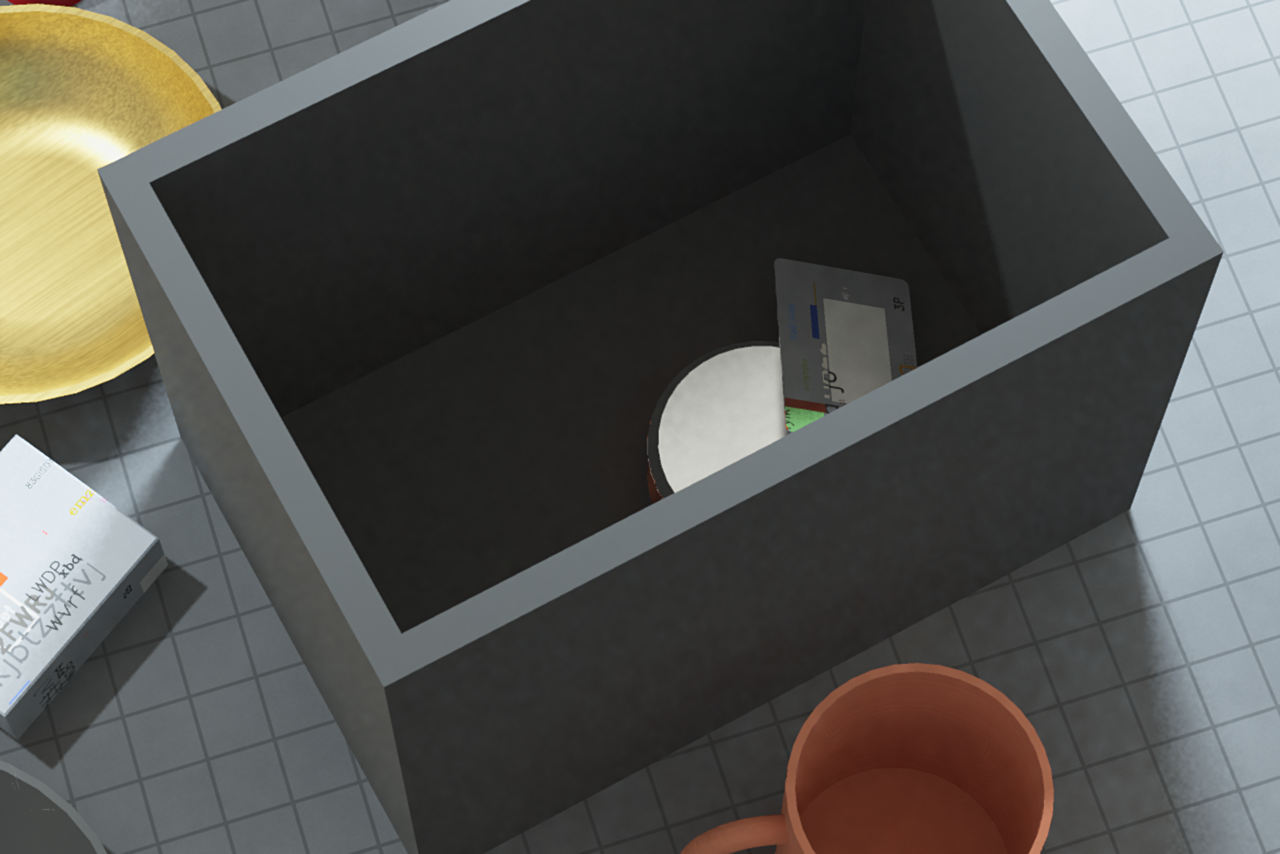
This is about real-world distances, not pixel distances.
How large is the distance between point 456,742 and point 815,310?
261mm

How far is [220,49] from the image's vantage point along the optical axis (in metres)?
1.357

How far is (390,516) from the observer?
127.5cm

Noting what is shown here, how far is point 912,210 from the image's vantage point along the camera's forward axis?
1.311m

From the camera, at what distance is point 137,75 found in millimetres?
1326

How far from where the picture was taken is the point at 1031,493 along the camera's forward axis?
1196mm

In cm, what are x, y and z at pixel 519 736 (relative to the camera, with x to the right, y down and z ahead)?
(-4.0, 10.3, 113.0)

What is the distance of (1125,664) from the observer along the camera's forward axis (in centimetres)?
125.6

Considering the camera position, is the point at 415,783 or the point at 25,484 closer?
the point at 415,783

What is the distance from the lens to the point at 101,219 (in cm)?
132.3

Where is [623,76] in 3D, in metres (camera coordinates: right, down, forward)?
(-0.006, -0.123, 1.195)

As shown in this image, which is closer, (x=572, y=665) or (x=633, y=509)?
(x=572, y=665)

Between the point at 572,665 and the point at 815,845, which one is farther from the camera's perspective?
the point at 815,845

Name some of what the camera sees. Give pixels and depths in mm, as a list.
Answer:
- card (838, 336): 1272 mm

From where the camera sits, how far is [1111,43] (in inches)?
53.51

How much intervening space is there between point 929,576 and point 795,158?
20.0cm

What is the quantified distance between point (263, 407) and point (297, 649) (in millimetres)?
216

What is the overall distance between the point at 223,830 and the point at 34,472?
0.493ft
